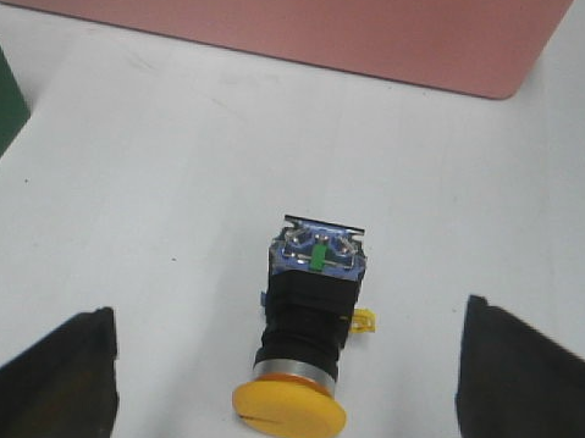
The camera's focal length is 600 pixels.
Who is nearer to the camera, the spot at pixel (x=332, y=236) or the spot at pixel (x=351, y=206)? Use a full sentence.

Out of the spot at pixel (x=332, y=236) and the spot at pixel (x=351, y=206), closest to the camera is the spot at pixel (x=332, y=236).

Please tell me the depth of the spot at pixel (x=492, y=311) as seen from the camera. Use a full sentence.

From the lens, the spot at pixel (x=492, y=311) is about 0.108 metres away.

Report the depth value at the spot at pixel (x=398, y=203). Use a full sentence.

The spot at pixel (x=398, y=203) is at a depth of 0.276 metres.

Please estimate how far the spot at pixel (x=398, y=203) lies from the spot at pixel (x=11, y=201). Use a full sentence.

The direct distance between the spot at pixel (x=398, y=203) and the spot at pixel (x=11, y=201) works out to 0.175 metres.

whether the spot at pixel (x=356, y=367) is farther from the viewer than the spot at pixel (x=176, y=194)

Nope.

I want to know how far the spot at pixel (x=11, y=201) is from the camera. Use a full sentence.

The spot at pixel (x=11, y=201) lies at roughly 0.268 metres from the camera.

